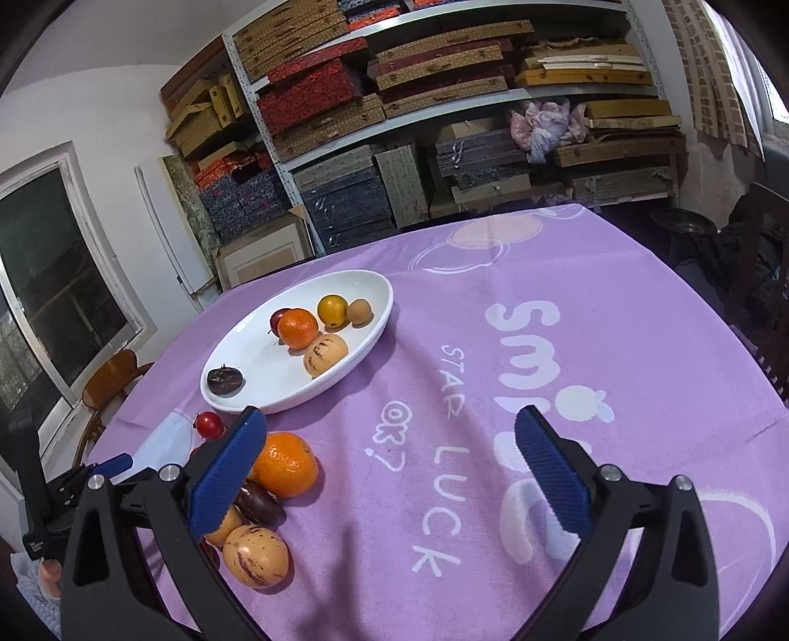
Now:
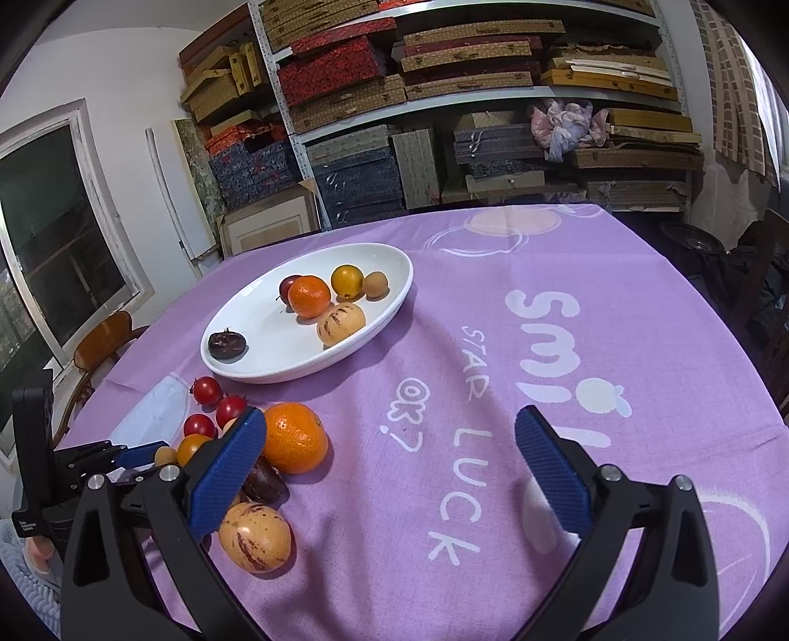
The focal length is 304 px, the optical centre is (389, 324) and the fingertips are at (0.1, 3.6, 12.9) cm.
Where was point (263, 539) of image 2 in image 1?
[261, 557]
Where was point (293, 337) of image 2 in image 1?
[285, 368]
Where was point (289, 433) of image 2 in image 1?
[278, 461]
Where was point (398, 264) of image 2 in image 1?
[380, 289]
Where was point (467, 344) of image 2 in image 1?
[445, 364]
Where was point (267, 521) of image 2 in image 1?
[264, 541]
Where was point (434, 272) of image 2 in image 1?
[418, 293]
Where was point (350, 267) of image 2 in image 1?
[334, 296]
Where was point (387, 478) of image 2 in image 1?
[373, 496]
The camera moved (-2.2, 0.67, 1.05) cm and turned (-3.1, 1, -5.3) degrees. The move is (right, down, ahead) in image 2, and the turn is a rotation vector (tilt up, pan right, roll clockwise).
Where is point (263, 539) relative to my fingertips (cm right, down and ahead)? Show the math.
Match in image 1: (261, 557)
Lens distortion: too large to triangulate
Estimated depth: about 12.1 cm
Right of the camera: about -6.7 cm
Down from the camera: about 11.5 cm
From the fingertips = (right, down, depth) - fingertips = (-6.7, 11.5, 12.1) - (0.1, 3.6, 12.9) = (-6.8, 7.9, -0.8) cm
If I closed now, would that point be between the fingertips? no
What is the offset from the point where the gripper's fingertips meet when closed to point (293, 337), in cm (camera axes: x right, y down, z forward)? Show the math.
Match in image 1: (285, 368)
Lens distortion: too large to triangulate
Estimated depth: about 31.3 cm
Right of the camera: about -10.3 cm
Down from the camera: about 1.3 cm
From the fingertips = (right, down, depth) - fingertips = (-10.3, 1.3, 31.3) - (0.1, 3.6, 12.9) = (-10.4, -2.3, 18.4) cm
If I closed now, would that point be between the fingertips? no
